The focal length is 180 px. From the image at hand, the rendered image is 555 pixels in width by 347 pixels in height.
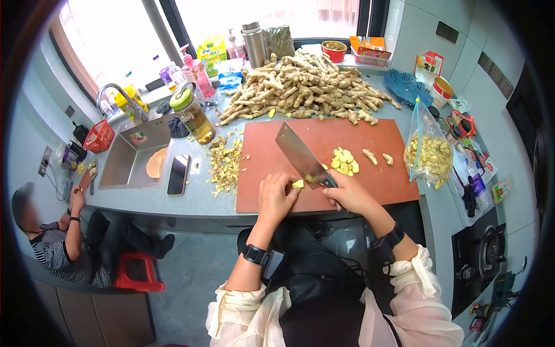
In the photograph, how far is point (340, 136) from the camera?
20.40 inches

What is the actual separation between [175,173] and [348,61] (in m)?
0.869

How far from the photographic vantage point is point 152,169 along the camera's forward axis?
78.1cm

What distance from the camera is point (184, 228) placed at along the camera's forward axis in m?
1.213

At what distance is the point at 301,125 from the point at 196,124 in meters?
0.335

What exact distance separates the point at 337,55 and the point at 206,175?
0.727 meters

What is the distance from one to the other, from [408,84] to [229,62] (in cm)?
86.4

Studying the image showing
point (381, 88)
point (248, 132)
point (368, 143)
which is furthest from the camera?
point (381, 88)

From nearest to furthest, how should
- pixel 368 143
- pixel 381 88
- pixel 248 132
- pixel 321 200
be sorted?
pixel 321 200, pixel 368 143, pixel 248 132, pixel 381 88

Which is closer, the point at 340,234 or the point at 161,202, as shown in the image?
the point at 161,202

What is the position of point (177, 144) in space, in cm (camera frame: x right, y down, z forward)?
(-39.2, -9.8, 60.3)

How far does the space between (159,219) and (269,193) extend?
4.473 ft

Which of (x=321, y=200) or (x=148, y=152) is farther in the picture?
(x=148, y=152)

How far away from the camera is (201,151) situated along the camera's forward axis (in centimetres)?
57.2

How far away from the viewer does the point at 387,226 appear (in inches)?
11.77

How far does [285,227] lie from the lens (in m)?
0.598

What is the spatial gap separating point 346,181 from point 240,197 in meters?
0.275

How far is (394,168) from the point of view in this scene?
1.457ft

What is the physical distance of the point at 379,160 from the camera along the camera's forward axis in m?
0.460

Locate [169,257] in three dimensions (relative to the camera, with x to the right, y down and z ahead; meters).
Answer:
(-0.918, 0.735, 1.145)

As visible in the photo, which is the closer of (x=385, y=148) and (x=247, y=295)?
(x=247, y=295)

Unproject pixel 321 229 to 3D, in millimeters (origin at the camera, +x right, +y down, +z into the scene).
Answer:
(276, 385, 1077)

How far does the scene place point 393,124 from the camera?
0.518m
